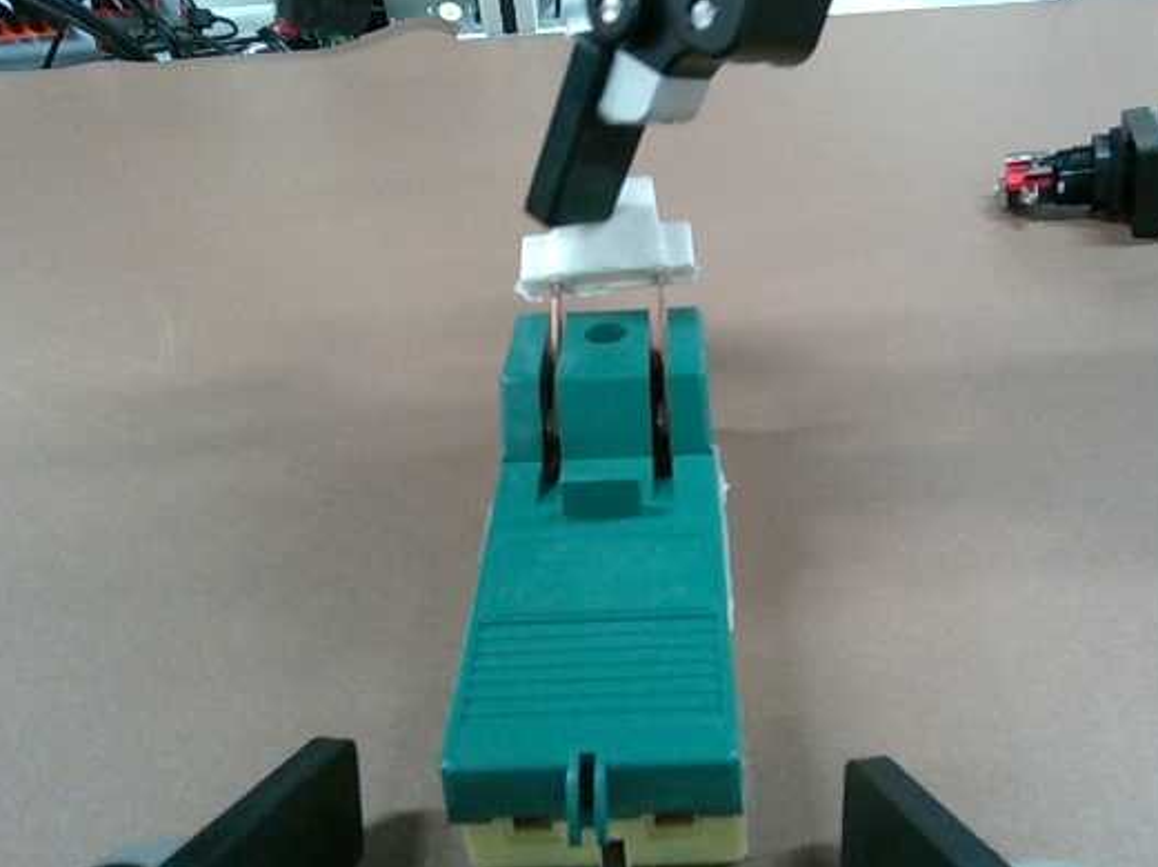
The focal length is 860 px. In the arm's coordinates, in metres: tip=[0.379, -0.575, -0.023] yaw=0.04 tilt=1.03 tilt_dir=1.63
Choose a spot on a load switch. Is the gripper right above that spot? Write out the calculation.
Load switch: at (603, 623)
Going straight down, the gripper lands at: (608, 780)
Offset right in the image ~ 0.003 m
Offset up in the image ~ 0.001 m
Image right, in the arm's axes = (cos(yaw), sin(yaw)) = (cos(0.04), sin(0.04)) = (0.999, 0.040)
Image up, in the arm's axes = (-sin(yaw), cos(yaw)) = (-0.040, 0.999)
Move = offset right * image right + offset up * image up = 0.003 * (0.999, 0.040) + 0.001 * (-0.040, 0.999) = (0.003, 0.001) m
Goal = tip + move = (0.379, -0.575) + (0.003, 0.001) = (0.382, -0.574) m
Length of the move = sqrt(0.003**2 + 0.001**2) = 0.003 m
Lined up (within 0.02 m)? 0.003 < 0.02, so yes
